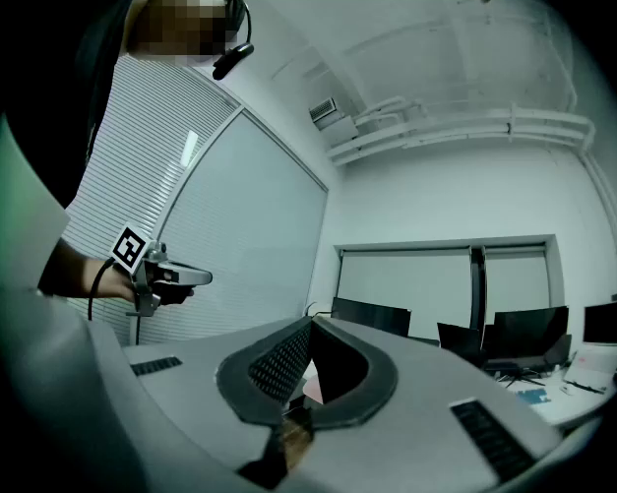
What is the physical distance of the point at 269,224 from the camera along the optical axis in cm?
105.6

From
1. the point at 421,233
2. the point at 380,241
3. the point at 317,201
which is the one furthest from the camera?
the point at 317,201

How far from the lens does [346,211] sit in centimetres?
171.8

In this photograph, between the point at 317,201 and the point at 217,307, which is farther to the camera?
the point at 317,201

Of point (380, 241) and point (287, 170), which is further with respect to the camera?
point (380, 241)

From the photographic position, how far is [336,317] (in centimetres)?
116.0

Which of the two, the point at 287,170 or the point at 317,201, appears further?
the point at 317,201

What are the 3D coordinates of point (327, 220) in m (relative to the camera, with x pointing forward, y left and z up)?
(1.584, -0.202, 0.278)

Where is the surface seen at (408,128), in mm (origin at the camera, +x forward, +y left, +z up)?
(1024, -959, 1138)

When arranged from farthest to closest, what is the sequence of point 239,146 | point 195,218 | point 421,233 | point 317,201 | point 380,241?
point 317,201
point 380,241
point 421,233
point 239,146
point 195,218

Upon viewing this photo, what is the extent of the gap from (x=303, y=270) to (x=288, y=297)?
27.5 cm

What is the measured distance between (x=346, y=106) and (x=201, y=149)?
188.6cm

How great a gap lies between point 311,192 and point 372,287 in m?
1.13

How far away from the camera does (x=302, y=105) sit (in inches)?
52.30

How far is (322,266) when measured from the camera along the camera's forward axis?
58.59 inches

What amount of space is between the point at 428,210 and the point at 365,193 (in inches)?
29.01

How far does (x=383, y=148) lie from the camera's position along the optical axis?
132.8cm

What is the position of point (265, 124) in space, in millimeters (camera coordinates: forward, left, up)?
(972, 356, 980)

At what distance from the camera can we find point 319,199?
152.2 centimetres

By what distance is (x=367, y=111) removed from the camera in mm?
1314

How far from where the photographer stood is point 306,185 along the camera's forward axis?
54.22 inches

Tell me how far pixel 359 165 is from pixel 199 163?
1.89m

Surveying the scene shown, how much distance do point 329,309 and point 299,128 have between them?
5.890ft
